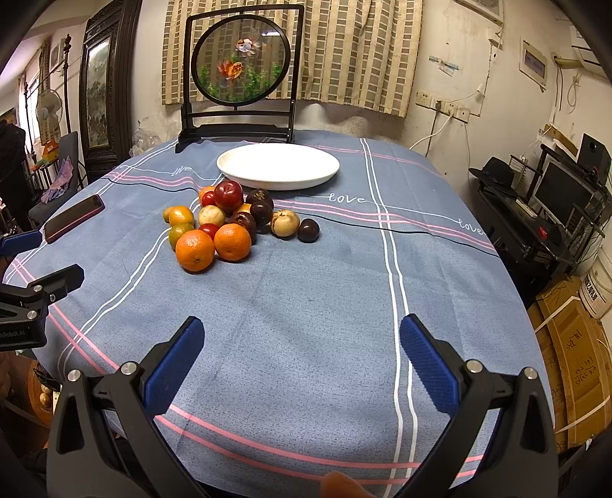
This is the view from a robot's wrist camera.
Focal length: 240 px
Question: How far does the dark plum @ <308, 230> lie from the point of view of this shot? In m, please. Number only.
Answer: 0.303

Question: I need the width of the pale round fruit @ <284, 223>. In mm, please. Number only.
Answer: 35

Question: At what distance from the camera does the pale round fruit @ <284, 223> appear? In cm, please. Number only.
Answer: 30.0

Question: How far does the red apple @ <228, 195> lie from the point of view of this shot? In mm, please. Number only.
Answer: 291

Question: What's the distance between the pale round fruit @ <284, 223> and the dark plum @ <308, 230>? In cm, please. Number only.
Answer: 3.2

